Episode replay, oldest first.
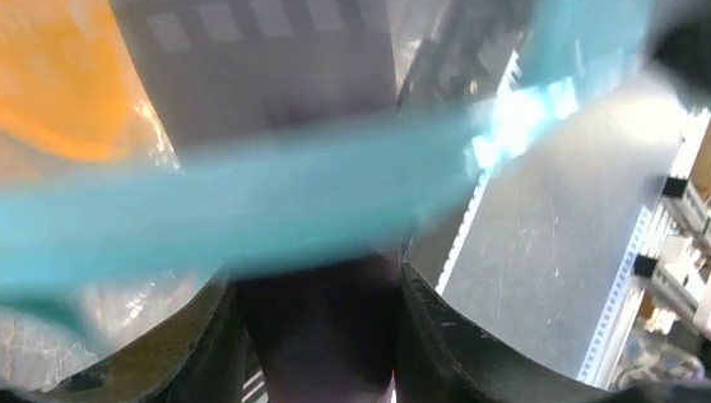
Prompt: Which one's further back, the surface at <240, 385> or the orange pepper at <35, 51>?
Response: orange pepper at <35, 51>

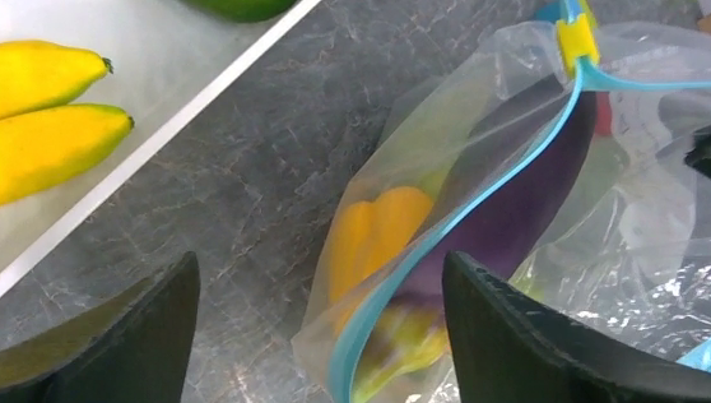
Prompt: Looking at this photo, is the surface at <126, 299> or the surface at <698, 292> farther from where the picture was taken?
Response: surface at <698, 292>

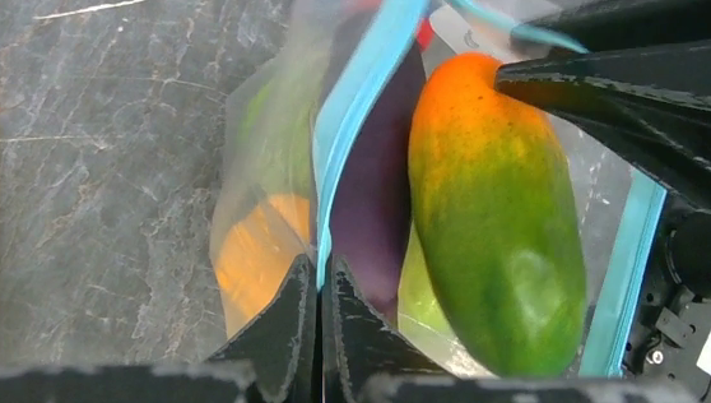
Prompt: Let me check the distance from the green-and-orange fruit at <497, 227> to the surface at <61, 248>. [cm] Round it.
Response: 25

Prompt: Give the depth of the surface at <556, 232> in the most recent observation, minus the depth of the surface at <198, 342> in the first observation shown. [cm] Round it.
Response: 9

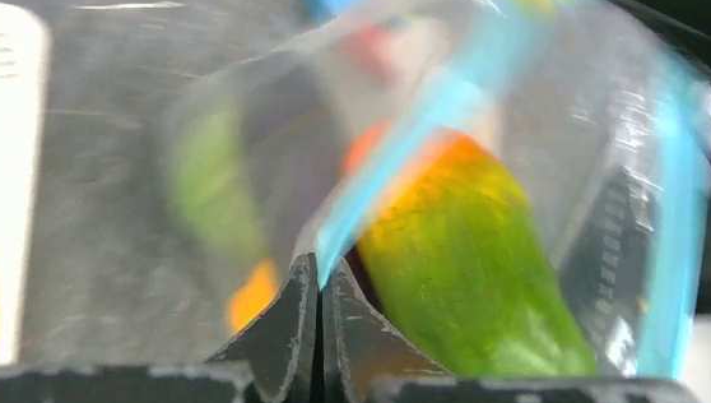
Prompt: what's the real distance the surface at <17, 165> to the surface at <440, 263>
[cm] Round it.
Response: 22

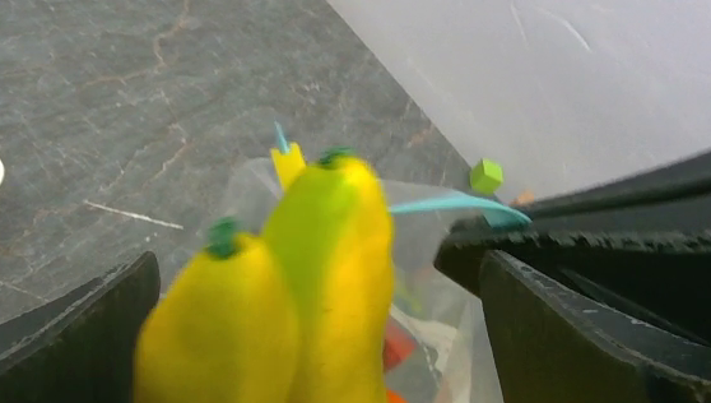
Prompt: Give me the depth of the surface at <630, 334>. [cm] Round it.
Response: 9

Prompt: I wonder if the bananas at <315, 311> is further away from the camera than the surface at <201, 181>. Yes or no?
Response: no

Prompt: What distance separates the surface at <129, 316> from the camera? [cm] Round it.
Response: 12

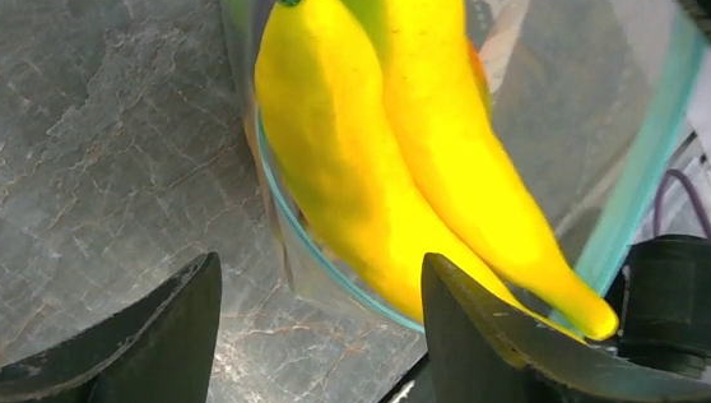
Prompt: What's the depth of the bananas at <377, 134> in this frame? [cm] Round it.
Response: 14

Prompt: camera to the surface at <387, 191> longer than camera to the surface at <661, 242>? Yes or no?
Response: no

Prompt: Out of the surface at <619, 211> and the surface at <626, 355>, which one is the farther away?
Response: surface at <626, 355>

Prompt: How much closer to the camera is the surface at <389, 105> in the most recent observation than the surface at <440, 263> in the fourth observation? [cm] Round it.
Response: 3

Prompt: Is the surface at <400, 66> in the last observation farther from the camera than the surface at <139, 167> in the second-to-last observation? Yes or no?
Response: no

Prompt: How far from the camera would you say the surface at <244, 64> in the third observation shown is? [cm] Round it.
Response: 36

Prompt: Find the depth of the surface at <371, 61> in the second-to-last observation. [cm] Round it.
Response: 66

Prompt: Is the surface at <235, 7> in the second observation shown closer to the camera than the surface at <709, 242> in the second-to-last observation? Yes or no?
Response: no

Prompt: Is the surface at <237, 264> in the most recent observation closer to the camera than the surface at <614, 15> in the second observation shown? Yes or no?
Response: yes

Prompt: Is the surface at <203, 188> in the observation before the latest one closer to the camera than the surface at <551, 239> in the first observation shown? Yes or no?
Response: yes

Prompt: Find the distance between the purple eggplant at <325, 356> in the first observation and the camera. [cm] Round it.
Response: 12

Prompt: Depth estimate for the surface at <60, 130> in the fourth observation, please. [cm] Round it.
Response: 35

